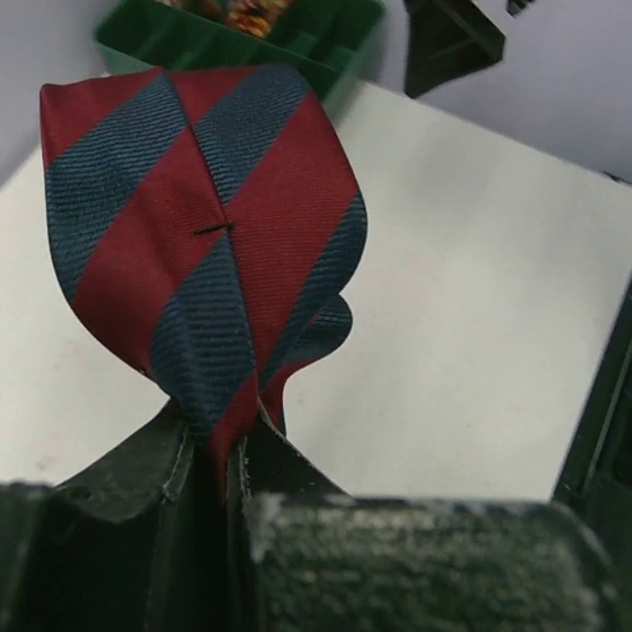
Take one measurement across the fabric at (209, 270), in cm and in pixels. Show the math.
True size ≈ 6.1 cm
Edge pixels: (64, 293), (362, 247)
Size in pixels = √((362 - 64)² + (293 - 247)²) = 302 px
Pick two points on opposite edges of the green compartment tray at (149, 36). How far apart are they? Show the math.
True size ≈ 33.2 cm
Edge pixels: (104, 57), (373, 57)
Size in pixels = 373 - 104 = 269 px
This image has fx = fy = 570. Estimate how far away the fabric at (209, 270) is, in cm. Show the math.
Depth = focal length · true size / size in pixels = 570 · 6.1 / 302 = 11.5 cm
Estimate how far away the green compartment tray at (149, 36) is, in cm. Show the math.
Depth = focal length · true size / size in pixels = 570 · 33.2 / 269 = 70.3 cm
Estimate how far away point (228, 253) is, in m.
0.11
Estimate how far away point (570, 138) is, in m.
0.72
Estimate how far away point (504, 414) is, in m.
0.58
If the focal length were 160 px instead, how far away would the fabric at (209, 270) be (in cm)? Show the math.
Depth = focal length · true size / size in pixels = 160 · 6.1 / 302 = 3.2 cm
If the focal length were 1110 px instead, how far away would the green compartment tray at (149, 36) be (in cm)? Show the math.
Depth = focal length · true size / size in pixels = 1110 · 33.2 / 269 = 137.0 cm
